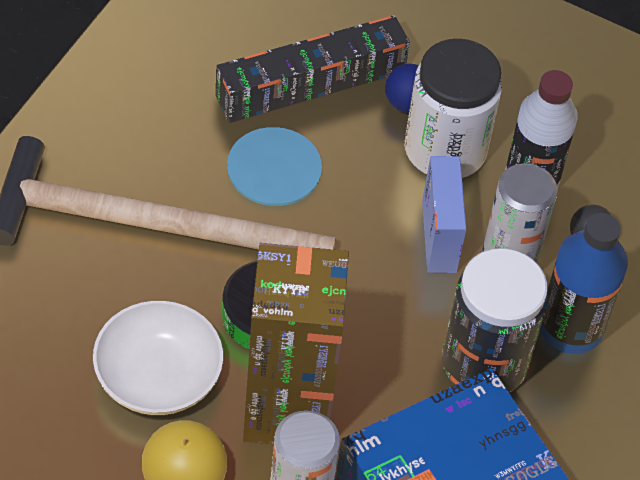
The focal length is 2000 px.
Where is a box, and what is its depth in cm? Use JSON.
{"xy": [310, 68], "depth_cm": 194.5}
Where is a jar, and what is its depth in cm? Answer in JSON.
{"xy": [454, 104], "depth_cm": 184.3}
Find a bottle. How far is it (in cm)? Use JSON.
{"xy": [584, 286], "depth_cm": 174.7}
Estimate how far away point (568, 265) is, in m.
1.75
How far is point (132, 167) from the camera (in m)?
1.93
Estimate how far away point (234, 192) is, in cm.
191.6
